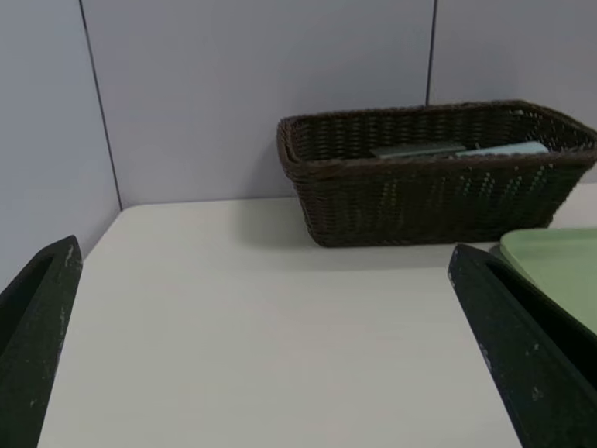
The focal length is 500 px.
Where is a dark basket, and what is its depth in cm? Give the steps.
Position in the image: (429, 195)
Edges: (292, 183), (593, 165)
Size in pixels = √((593 − 292)² + (183 − 165)²) = 302 px
Actual size ≈ 25.9 cm
Depth = focal length × actual size / size in pixels = 500 × 25.9 / 302 = 42.9 cm
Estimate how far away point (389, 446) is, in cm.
28.7
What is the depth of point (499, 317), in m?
0.10
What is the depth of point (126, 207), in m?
0.70
